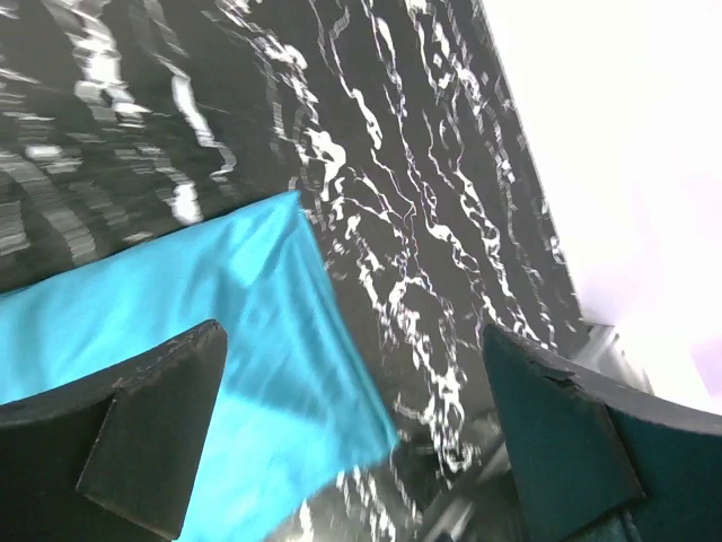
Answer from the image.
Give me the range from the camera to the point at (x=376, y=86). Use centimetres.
39.2cm.
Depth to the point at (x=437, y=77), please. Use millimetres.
434mm.
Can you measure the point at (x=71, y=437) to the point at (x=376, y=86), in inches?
15.0in.
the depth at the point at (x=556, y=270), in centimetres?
54.9cm.
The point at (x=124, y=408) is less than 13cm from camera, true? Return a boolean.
True
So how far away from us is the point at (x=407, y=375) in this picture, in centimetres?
41.6cm.
